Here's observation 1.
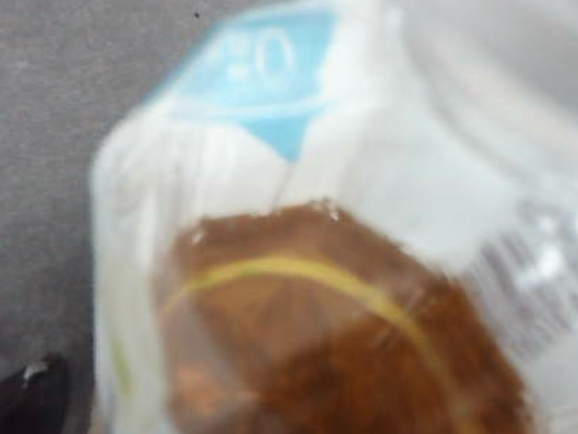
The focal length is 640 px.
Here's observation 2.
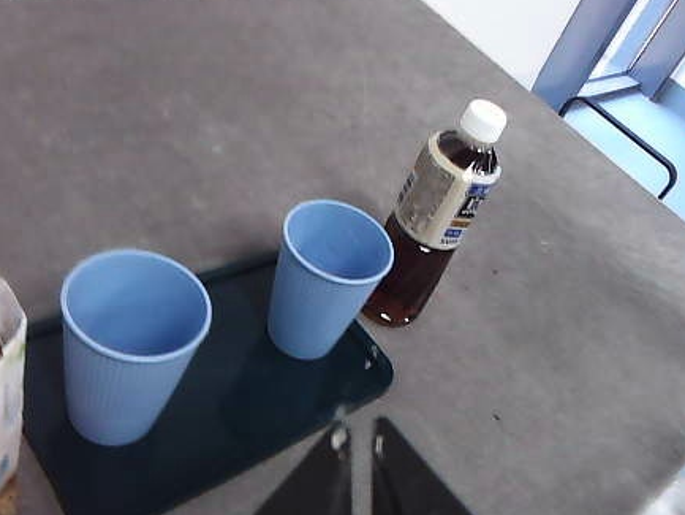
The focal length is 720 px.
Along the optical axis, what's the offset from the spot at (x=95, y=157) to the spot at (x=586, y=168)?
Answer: Around 0.328 m.
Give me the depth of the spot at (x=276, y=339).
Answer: Around 0.588 m.
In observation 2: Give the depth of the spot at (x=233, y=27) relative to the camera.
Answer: Around 0.943 m.
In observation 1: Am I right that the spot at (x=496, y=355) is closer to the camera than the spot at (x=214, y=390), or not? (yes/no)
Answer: No.
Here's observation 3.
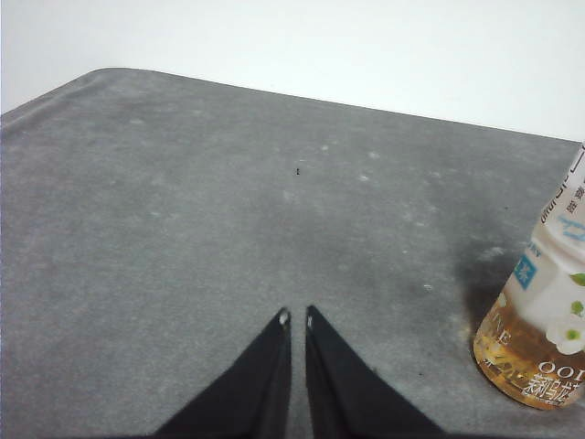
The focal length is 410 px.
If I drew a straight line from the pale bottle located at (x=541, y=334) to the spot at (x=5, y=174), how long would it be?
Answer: Around 0.452 m.
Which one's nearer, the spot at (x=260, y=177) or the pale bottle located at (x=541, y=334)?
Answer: The pale bottle located at (x=541, y=334).
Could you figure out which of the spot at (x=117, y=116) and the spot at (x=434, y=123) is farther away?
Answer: The spot at (x=434, y=123).
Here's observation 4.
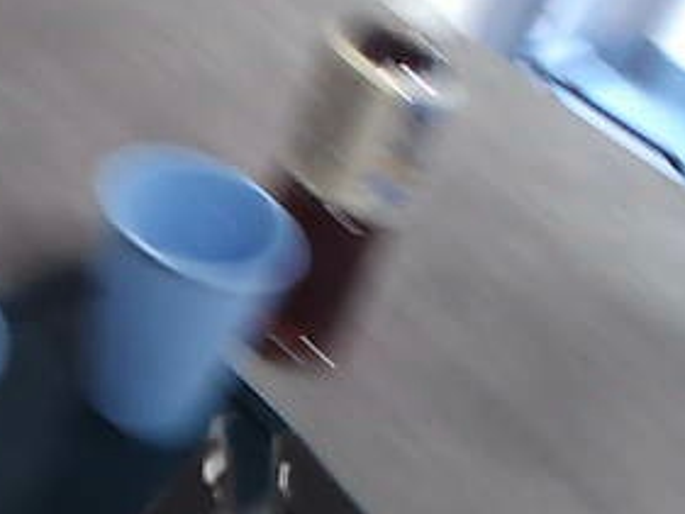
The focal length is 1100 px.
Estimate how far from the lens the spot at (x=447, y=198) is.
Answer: Around 0.832 m.
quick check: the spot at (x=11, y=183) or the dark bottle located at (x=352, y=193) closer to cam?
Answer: The dark bottle located at (x=352, y=193).
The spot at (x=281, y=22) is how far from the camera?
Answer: Around 0.970 m.
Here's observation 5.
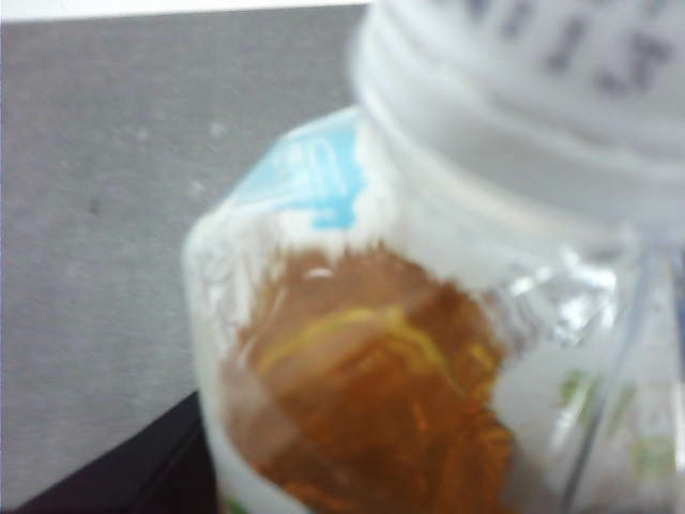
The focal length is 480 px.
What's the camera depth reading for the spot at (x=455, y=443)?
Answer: Around 0.119 m.
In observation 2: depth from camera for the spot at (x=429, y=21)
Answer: Around 1.191 m.
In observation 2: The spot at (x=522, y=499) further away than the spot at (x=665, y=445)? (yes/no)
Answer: No.
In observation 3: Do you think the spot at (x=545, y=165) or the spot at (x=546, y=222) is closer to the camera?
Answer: The spot at (x=546, y=222).
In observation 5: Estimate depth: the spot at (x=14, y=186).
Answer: Around 0.400 m.
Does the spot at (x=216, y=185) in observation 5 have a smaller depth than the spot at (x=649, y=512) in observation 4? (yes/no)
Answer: Yes.
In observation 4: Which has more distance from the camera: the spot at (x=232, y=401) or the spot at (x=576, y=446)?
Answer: The spot at (x=576, y=446).
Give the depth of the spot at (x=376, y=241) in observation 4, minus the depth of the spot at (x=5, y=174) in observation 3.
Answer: 0.172 m.
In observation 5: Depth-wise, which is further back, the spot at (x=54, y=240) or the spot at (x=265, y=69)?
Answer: The spot at (x=265, y=69).
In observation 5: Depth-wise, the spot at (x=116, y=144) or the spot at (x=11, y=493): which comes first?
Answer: The spot at (x=11, y=493).
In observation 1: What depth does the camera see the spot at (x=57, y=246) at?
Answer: Around 0.248 m.
